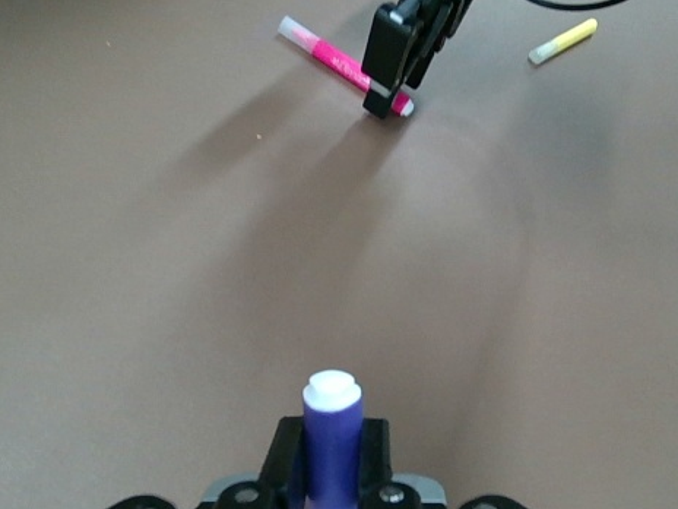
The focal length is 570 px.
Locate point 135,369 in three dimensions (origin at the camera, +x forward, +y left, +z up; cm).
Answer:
(32.0, 11.3, -6.3)

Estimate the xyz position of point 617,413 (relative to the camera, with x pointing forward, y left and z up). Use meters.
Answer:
(0.401, -0.201, -0.115)

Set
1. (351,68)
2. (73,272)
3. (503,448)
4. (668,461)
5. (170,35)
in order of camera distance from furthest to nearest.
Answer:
(351,68)
(170,35)
(668,461)
(503,448)
(73,272)

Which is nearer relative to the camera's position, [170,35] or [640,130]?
[170,35]

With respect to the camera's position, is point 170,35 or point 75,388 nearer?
point 75,388

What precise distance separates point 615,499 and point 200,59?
439 millimetres

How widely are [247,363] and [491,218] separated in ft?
0.768

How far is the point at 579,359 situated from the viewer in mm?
415

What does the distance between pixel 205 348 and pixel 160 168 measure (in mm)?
132

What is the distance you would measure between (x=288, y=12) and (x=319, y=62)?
0.206ft

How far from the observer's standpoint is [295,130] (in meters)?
0.443

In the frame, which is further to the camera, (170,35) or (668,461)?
(170,35)

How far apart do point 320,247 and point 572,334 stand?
20.3cm

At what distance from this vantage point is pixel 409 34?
0.377m

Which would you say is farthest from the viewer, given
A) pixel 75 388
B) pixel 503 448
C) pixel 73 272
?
pixel 503 448

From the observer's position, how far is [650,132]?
1.953ft

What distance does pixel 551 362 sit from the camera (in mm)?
406

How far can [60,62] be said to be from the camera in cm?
40.8

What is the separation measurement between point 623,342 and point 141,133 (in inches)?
15.54

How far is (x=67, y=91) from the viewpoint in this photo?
1.306ft

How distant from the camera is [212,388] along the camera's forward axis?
32.8 cm

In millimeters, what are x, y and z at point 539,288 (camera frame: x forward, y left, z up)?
(437, -157, -27)

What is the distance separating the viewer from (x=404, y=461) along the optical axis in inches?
13.33
